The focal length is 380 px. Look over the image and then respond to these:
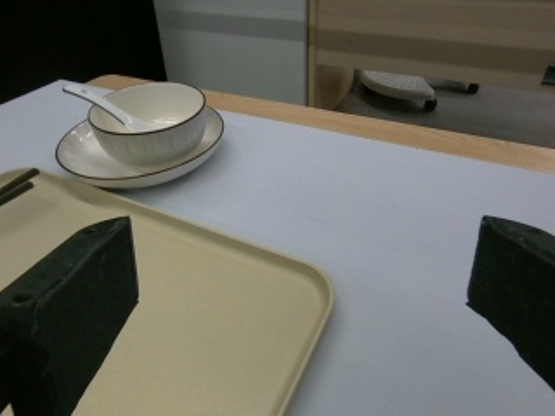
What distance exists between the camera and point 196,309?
261 millimetres

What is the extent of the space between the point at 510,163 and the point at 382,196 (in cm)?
18.1

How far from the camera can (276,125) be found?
47.8 cm

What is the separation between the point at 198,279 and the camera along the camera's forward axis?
28.2cm

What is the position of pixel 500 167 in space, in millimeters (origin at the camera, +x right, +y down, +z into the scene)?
(226, -41, 386)

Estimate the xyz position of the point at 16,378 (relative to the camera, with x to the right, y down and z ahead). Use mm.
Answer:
(-42, 28, 60)

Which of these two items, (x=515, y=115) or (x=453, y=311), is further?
(x=515, y=115)

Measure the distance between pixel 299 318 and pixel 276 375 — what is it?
1.67 inches

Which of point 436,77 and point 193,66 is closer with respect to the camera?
point 436,77

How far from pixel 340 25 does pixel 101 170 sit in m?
1.221

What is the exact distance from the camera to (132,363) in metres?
0.232

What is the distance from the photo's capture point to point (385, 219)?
1.089ft

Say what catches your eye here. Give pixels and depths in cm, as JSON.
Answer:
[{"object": "bowl", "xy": [148, 117], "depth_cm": 41.0}]

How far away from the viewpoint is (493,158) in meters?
0.435

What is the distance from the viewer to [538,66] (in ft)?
3.870

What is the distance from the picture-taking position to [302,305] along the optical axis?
0.856 feet

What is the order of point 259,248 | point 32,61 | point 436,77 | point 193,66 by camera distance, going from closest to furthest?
point 259,248
point 32,61
point 436,77
point 193,66

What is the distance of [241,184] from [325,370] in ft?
0.673
